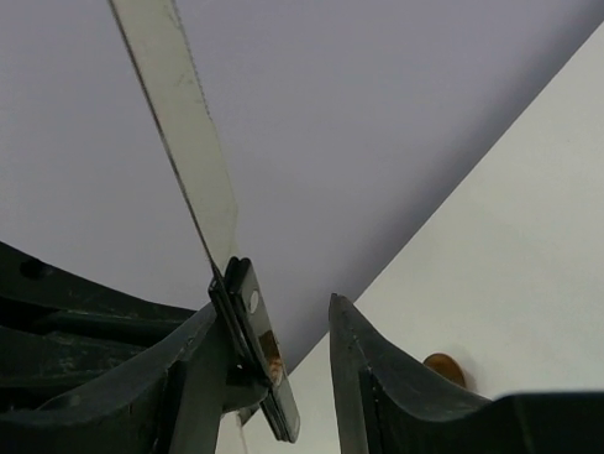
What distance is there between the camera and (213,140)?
0.102 meters

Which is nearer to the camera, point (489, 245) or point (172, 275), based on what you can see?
point (489, 245)

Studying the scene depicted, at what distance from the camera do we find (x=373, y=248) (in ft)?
1.854

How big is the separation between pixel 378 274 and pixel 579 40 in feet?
1.073

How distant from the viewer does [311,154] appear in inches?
19.50

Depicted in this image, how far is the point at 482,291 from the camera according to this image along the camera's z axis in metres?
0.428

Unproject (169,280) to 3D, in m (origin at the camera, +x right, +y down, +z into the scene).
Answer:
(-0.141, 0.057, 0.516)

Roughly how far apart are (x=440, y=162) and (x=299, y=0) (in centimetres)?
22.6

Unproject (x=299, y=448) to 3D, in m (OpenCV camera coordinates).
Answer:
(-0.003, 0.229, 0.495)

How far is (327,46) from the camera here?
0.453m

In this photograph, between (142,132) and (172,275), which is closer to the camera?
(142,132)

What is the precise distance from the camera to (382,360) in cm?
9.4

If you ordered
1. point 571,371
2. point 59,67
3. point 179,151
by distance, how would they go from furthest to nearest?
point 59,67 → point 571,371 → point 179,151

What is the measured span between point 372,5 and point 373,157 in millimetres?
145

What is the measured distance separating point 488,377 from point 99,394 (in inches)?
14.26

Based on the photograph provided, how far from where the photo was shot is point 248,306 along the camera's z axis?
0.128 metres

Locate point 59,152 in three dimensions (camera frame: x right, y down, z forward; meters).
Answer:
(-0.216, -0.066, 0.432)

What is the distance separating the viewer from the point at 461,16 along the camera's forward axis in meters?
0.473

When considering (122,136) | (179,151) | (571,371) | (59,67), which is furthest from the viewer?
(122,136)

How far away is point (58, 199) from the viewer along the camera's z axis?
1.476 feet

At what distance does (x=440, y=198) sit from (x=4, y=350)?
19.37 inches

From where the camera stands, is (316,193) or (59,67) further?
(316,193)

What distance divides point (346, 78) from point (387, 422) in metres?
0.443
